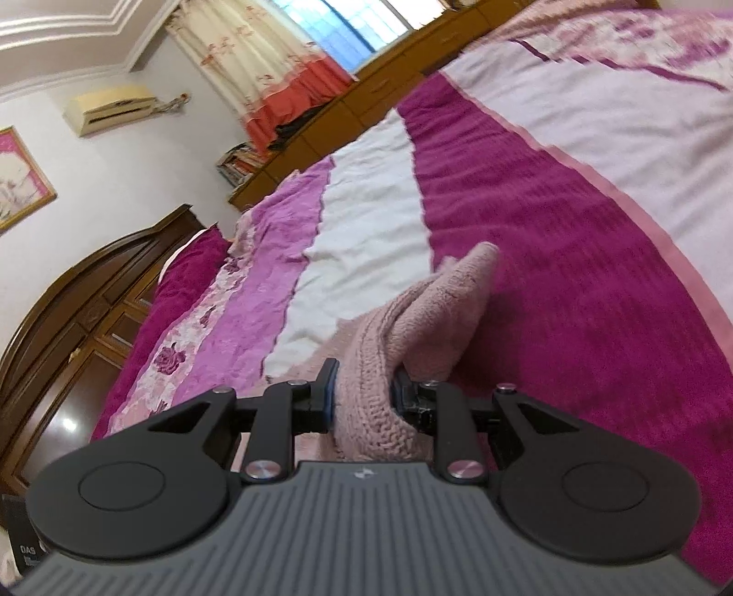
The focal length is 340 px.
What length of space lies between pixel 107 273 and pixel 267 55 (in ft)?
6.440

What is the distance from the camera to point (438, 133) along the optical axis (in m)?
0.690

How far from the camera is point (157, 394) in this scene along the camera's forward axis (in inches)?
32.23

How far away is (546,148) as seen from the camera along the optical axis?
0.343m

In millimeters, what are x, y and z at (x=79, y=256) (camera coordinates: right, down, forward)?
(-1478, -157, 1304)

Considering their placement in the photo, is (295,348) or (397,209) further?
(397,209)

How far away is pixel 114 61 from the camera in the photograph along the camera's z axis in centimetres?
188.1

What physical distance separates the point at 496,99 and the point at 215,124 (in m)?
2.755

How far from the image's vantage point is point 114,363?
3.660ft

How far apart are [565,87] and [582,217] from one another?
352 mm

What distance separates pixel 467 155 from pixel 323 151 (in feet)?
6.538

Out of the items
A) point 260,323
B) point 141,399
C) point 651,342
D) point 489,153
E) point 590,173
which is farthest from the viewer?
point 141,399

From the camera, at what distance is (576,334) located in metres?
0.179

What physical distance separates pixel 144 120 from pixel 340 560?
307.9 centimetres

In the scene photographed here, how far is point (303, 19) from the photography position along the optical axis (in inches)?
86.49

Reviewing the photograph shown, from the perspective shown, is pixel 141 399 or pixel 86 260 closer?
pixel 141 399

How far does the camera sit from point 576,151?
11.41 inches

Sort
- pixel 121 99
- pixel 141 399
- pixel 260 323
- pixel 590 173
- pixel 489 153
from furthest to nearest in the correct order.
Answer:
pixel 121 99 > pixel 141 399 > pixel 260 323 > pixel 489 153 > pixel 590 173

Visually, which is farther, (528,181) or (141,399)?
(141,399)

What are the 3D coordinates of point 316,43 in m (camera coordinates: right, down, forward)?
(-0.387, -1.897, 2.173)

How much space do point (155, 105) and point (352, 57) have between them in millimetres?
1712

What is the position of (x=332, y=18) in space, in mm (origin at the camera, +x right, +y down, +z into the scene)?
(-275, -2235, 2202)

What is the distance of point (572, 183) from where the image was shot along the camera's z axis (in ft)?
0.864
